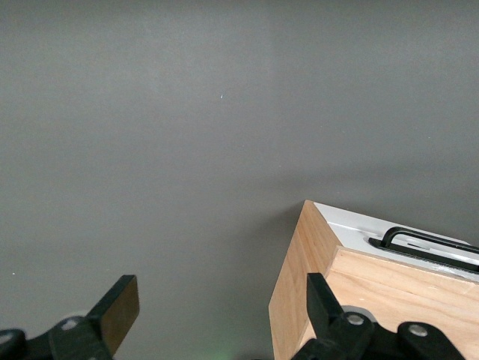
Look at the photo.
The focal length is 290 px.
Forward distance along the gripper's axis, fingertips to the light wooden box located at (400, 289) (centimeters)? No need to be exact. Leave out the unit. 21
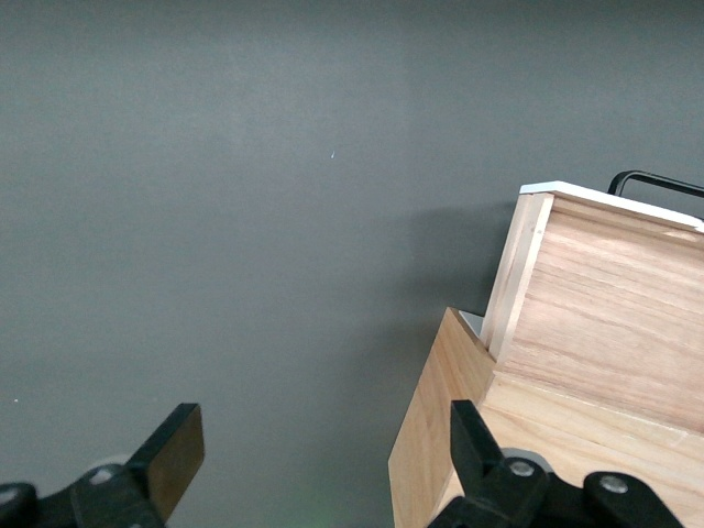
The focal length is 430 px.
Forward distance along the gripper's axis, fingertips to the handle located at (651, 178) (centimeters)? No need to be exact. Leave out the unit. 25
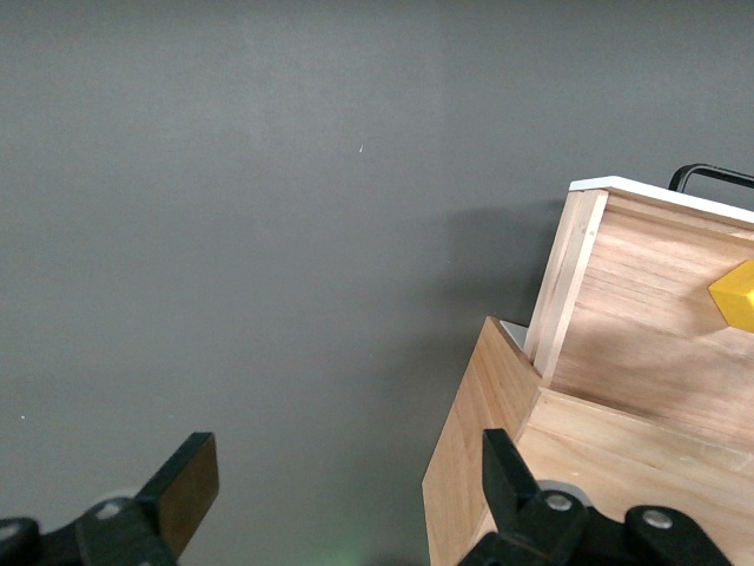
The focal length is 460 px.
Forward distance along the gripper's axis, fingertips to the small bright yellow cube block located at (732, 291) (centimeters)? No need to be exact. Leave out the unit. 25
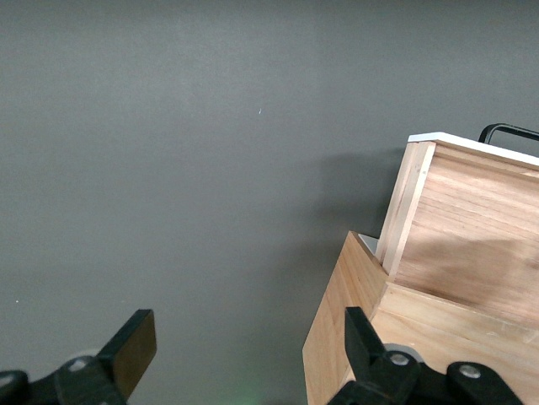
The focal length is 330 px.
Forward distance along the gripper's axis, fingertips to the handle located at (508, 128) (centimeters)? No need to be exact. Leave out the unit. 24
